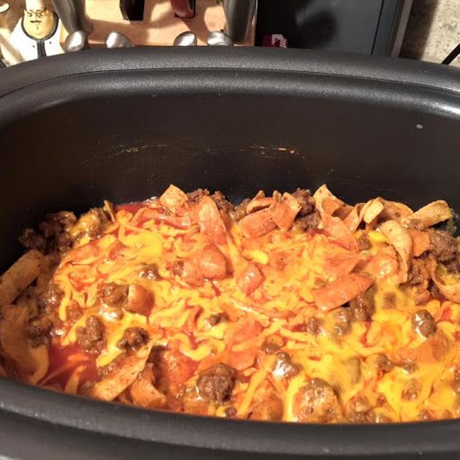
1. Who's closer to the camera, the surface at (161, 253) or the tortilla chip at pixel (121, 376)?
That would be the tortilla chip at pixel (121, 376).
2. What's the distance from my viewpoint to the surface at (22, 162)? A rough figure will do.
About 505 mm from the camera.
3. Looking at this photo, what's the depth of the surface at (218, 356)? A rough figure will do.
I'd say 488 mm.
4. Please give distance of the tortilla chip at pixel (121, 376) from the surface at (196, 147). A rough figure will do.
Estimated: 155 mm.
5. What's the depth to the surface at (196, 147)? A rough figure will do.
Depth: 544 mm.
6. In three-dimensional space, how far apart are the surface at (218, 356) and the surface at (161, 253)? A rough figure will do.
Looks like 79 mm.
